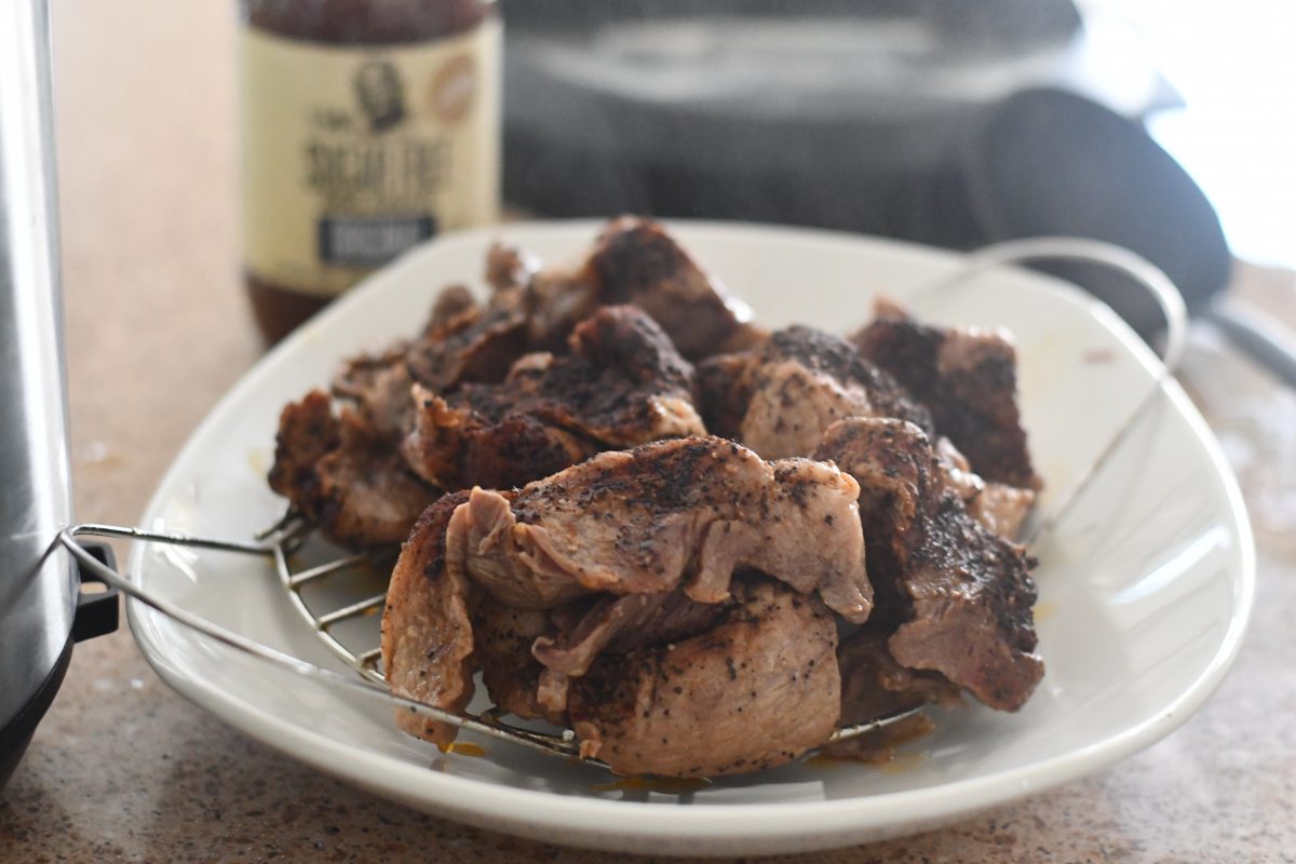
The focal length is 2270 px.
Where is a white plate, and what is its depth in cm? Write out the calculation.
Pixel: (1094, 572)
Edge pixels: (130, 611), (1250, 550)
Size in pixels = √((1250 - 130)² + (611 - 550)²) = 1122 px
Physical size ≈ 26.4 cm
Depth = focal length · physical size / size in pixels = 2270 · 26.4 / 1122 = 53.4 cm
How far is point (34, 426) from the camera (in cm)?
46.2
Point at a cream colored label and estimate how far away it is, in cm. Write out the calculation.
Pixel: (363, 151)
Edge pixels: (244, 221), (498, 71)
Size in pixels = √((498 - 244)² + (221 - 71)²) = 295 px
Physical size ≈ 9.3 cm
Depth = focal length · physical size / size in pixels = 2270 · 9.3 / 295 = 71.6 cm
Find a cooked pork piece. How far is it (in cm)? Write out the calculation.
Pixel: (667, 526)
Edge pixels: (454, 534), (858, 522)
Size in pixels = √((858 - 454)² + (534 - 522)²) = 404 px
Physical size ≈ 8.5 cm
Depth = focal length · physical size / size in pixels = 2270 · 8.5 / 404 = 47.8 cm
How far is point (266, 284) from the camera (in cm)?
74.6
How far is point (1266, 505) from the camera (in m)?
0.699
